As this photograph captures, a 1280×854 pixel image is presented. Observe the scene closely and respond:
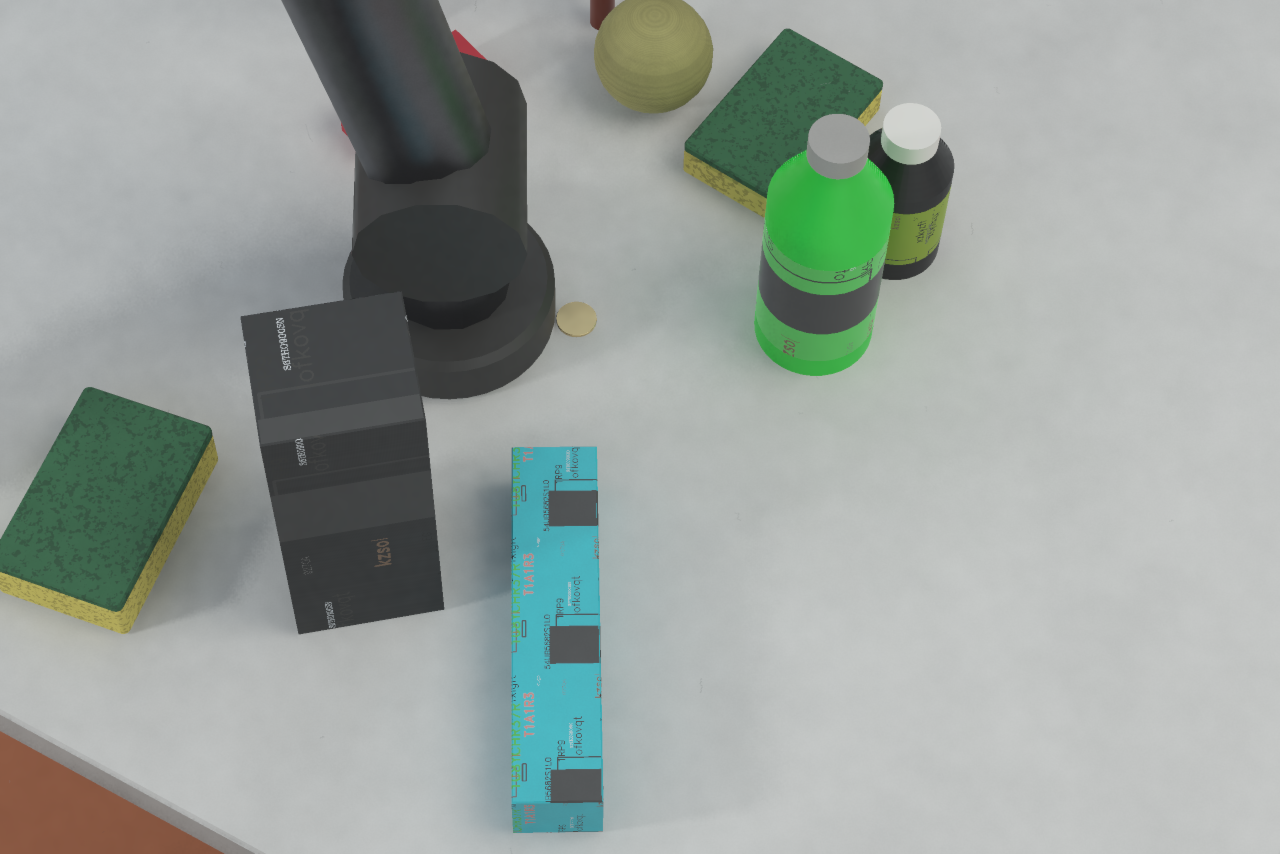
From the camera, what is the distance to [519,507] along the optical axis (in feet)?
4.396

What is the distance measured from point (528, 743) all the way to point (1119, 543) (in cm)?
33.1

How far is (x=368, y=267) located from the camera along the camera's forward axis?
51.98 inches

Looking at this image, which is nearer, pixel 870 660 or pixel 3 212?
pixel 870 660

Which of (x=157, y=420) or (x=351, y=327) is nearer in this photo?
(x=351, y=327)

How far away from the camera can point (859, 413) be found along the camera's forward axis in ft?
4.646

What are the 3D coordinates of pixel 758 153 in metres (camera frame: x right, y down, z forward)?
(0.065, -0.150, 1.470)

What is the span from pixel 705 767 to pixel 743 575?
0.108 meters

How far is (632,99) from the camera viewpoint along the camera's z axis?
1480mm

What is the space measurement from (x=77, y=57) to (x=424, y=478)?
1.429 ft

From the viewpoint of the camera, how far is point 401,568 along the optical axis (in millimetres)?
1305

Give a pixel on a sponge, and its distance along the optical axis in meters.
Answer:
[106, 509], 1.342 meters

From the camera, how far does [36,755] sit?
2.139 meters

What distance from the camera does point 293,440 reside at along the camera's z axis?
118.3cm

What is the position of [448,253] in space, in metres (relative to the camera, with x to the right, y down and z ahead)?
(-0.094, -0.085, 1.312)

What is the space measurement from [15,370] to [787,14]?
48.5 centimetres

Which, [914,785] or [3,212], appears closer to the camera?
[914,785]

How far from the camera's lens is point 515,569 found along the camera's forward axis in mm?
1322
